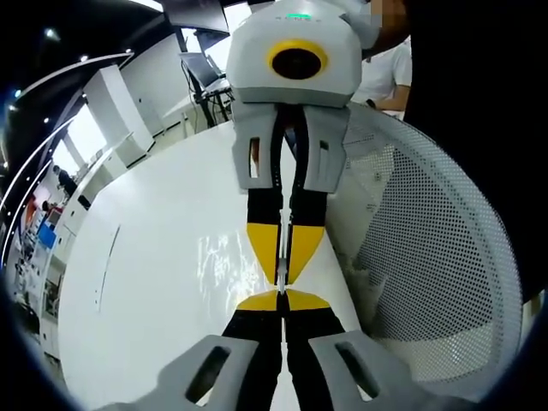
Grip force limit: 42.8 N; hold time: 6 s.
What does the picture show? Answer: Two grippers with yellow fingertips meet tip to tip over a white surface, with a pale mesh object to the right and a bright room behind.
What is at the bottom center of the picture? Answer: It is a grey and black gripper with yellow fingertips.
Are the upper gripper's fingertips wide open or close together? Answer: The upper gripper's fingertips are close together.
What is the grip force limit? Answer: The grip force limit is 42.8 N.
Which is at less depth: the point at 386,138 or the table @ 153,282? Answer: The point at 386,138.
